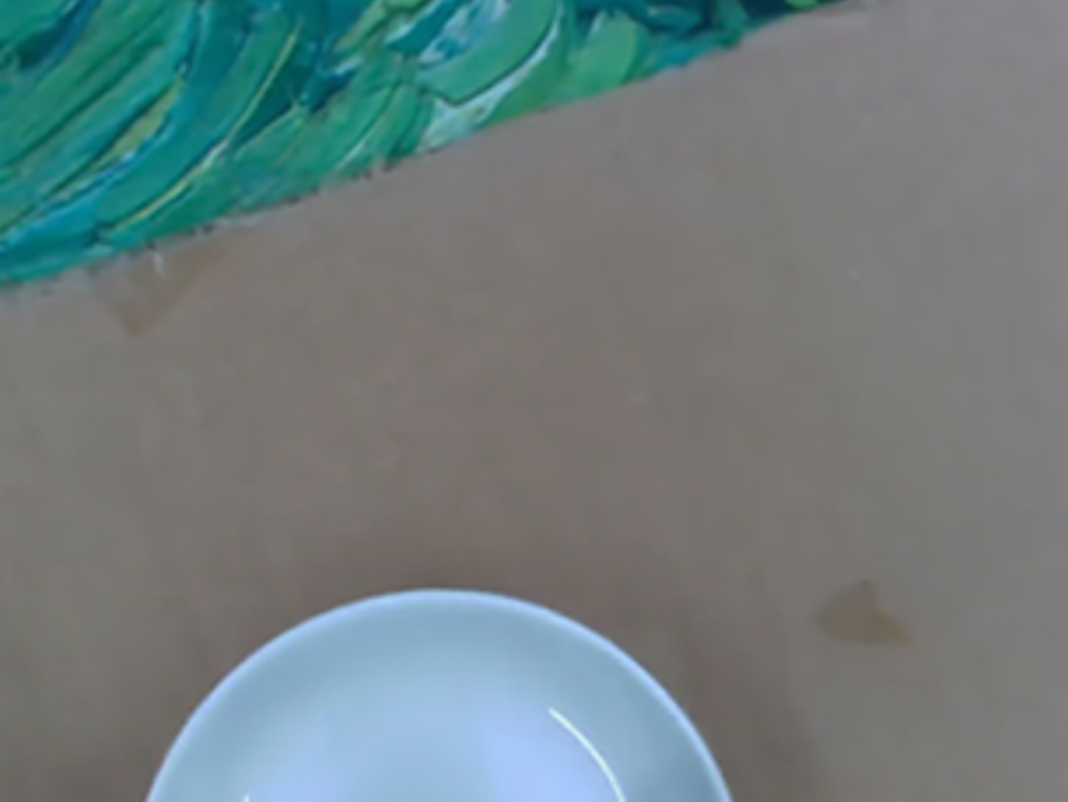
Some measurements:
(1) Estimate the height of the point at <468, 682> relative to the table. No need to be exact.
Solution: It's 0.04 m up.
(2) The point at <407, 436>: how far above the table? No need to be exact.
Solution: Its height is 0.00 m.
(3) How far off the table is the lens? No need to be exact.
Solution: The camera is at 0.29 m.
